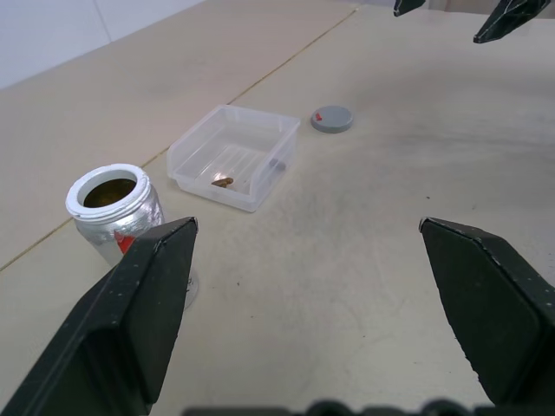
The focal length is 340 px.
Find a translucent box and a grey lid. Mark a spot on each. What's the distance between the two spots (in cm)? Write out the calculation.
Translucent box: pixel (244, 145), depth ≈ 37.7 cm
Grey lid: pixel (332, 119), depth ≈ 40.0 cm
Difference in the image plane ≈ 10.8 cm
Depth difference = 40.0 - 37.7 = 2.3 cm
Total distance = √(difference in the image plane² + depth difference²) = √(10.8² + 2.3²) = 11.0 cm
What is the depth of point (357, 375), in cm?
20.5
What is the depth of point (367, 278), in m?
0.25
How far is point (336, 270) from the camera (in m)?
0.26
